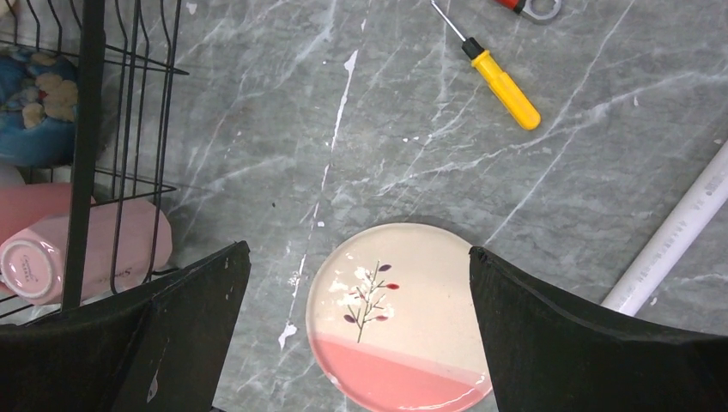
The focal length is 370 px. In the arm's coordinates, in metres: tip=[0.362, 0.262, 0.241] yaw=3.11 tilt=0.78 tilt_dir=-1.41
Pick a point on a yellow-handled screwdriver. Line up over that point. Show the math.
Yellow-handled screwdriver: pixel (501, 83)
Where the gripper would land: (408, 198)
Gap right in the image ~ 0.083 m
Gap up in the image ~ 0.105 m
Image right, in the arm's axes = (cos(yaw), sin(yaw)) = (cos(3.11), sin(3.11)) = (-1.000, 0.032)
Image up, in the arm's axes = (-sin(yaw), cos(yaw)) = (-0.032, -1.000)
Move = gap right * image right + gap up * image up = 0.083 * (-1.000, 0.032) + 0.105 * (-0.032, -1.000) = (-0.086, -0.102) m
New position = tip + move = (0.362, 0.262) + (-0.086, -0.102) = (0.276, 0.160) m
Length of the move = sqrt((-0.086)**2 + (-0.102)**2) = 0.133 m
Already lined up (within 0.02 m)? 0.133 >= 0.02, so no
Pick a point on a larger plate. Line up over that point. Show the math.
Larger plate: pixel (390, 313)
Where the gripper would land: (408, 198)
Gap right in the image ~ -0.016 m
Gap up in the image ~ -0.120 m
Image right, in the arm's axes = (cos(yaw), sin(yaw)) = (cos(3.11), sin(3.11)) = (-1.000, 0.032)
Image up, in the arm's axes = (-sin(yaw), cos(yaw)) = (-0.032, -1.000)
Move = gap right * image right + gap up * image up = -0.016 * (-1.000, 0.032) + (-0.120) * (-0.032, -1.000) = (0.020, 0.119) m
New position = tip + move = (0.362, 0.262) + (0.020, 0.119) = (0.382, 0.381) m
Length of the move = sqrt(0.020**2 + 0.119**2) = 0.121 m
Already lined up (within 0.02 m)? 0.121 >= 0.02, so no
